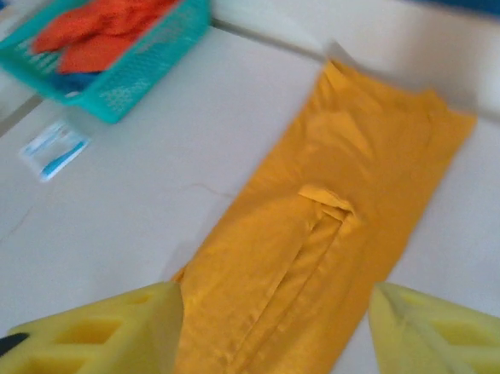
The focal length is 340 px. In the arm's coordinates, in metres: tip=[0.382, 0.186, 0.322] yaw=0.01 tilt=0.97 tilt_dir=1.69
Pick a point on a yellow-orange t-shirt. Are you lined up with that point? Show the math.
Yellow-orange t-shirt: pixel (341, 230)
Spot straight below the gripper: (319, 342)
Error right in the picture ≈ 0.035 m
Error up in the picture ≈ 0.129 m
Picture right, in the arm's axes = (cos(yaw), sin(yaw)) = (cos(0.01), sin(0.01)) = (1.000, 0.010)
Picture up, in the arm's axes = (-sin(yaw), cos(yaw)) = (-0.010, 1.000)
Move = error right × picture right + error up × picture up = 0.035 × (1.000, 0.010) + 0.129 × (-0.010, 1.000) = (0.034, 0.129) m
Target = tip + move = (0.382, 0.186) + (0.034, 0.129) = (0.416, 0.315) m
Length of the move = √(0.034² + 0.129²) = 0.133 m
Lined up (within 0.02 m)? 0.133 ≥ 0.02, so no
